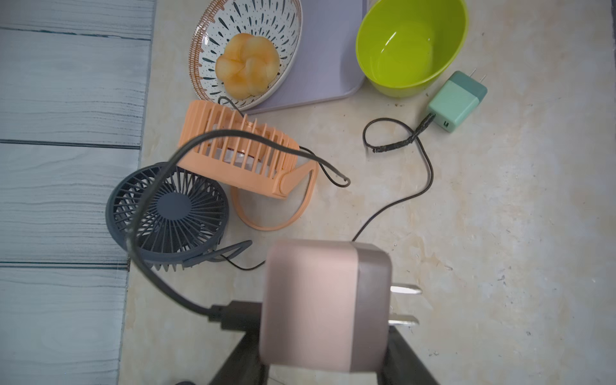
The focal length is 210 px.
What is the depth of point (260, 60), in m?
0.305
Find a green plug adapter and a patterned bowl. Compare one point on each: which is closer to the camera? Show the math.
Green plug adapter: at (460, 95), depth ≈ 23.3 cm
Patterned bowl: at (270, 19), depth ≈ 33.3 cm
Comparison: 23.3 < 33.3
Closer to the camera: green plug adapter
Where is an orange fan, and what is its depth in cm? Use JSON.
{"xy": [240, 162], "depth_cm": 20.1}
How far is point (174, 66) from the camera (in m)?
0.416
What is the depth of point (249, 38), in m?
0.305
